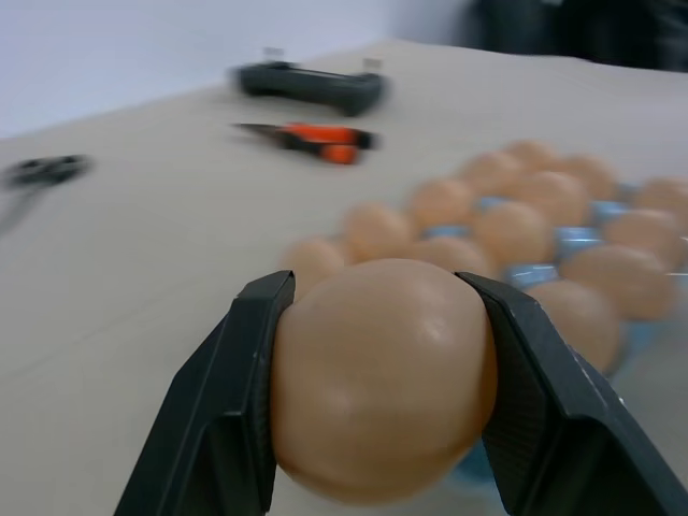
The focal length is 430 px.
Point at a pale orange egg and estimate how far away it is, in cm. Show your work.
Position in the image: (378, 383)
Edges: (275, 370), (480, 391)
Size in pixels = √((480 - 275)² + (391 - 370)²) = 206 px
Actual size ≈ 3.5 cm
Distance from the camera = focal length × actual size / size in pixels = 430 × 3.5 / 206 = 7.3 cm
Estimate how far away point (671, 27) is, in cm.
87.4
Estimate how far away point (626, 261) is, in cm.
17.6
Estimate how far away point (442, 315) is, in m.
0.073
